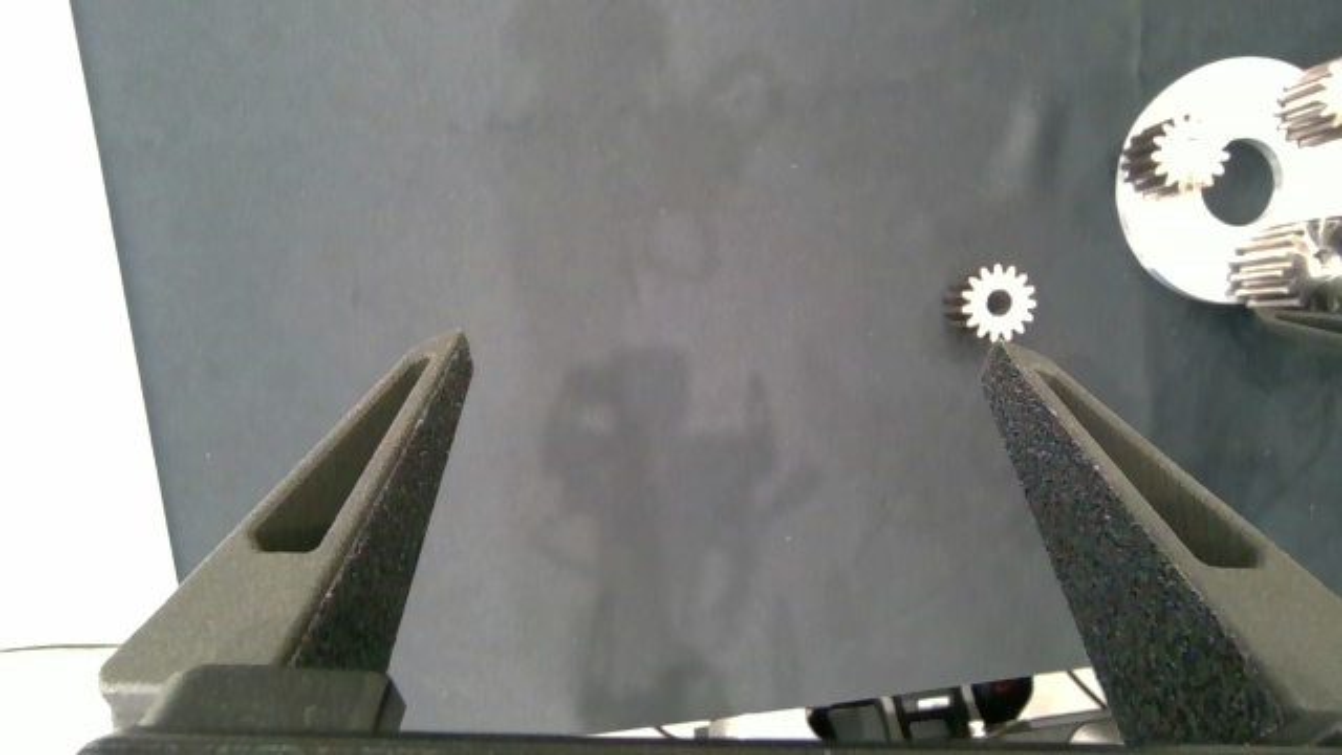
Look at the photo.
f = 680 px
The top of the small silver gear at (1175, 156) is 0.021 meters above the table.
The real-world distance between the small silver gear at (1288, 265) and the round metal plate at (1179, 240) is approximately 0.052 meters.
